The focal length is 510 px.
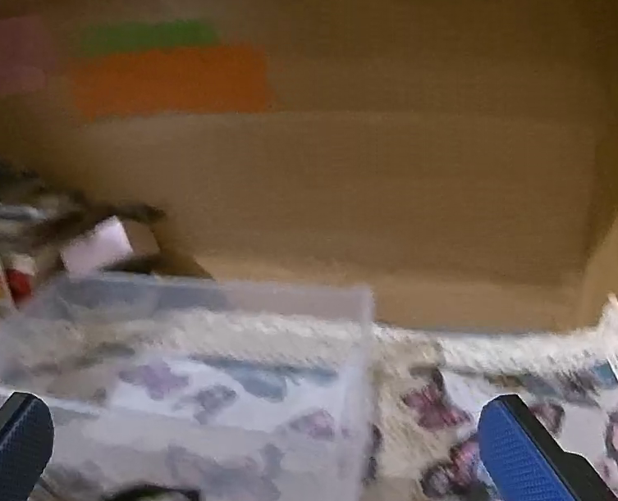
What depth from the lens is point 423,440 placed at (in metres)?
0.315

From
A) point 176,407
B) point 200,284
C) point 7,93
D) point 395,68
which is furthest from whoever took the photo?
point 7,93

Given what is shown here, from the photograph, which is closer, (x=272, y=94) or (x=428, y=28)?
(x=428, y=28)

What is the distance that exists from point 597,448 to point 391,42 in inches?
14.32

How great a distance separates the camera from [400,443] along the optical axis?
12.38 inches

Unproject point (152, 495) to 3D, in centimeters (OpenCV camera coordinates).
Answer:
(-7.0, 11.2, 20.4)

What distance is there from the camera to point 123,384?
376 mm

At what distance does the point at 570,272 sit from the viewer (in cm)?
46.5

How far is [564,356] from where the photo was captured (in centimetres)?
38.3

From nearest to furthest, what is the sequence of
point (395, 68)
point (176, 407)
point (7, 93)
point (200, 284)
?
point (176, 407) < point (200, 284) < point (395, 68) < point (7, 93)

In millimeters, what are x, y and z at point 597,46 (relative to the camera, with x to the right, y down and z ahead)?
(272, -189, 390)

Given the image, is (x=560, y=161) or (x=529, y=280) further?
(x=529, y=280)

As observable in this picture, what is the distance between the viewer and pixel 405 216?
47.3cm

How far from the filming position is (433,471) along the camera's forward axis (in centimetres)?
29.1

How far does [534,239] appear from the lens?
462mm

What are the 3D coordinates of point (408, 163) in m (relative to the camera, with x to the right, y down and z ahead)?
(0.091, -0.079, 0.455)

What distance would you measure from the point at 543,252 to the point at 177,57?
399 millimetres

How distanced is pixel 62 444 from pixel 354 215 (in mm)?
325

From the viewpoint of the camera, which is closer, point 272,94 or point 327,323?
point 327,323

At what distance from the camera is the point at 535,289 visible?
0.478 metres

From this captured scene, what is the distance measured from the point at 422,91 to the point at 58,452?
15.85 inches

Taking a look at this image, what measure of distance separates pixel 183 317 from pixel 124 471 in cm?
17.3
